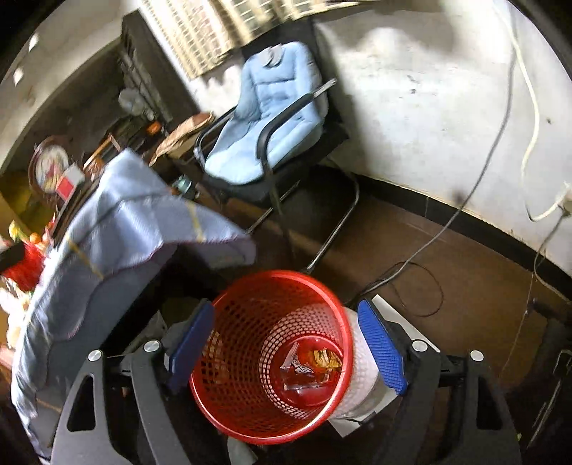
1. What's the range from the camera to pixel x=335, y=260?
35.7 in
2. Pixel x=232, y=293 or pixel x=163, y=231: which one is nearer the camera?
Pixel x=163, y=231
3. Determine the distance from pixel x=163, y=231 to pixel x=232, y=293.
5.5 in
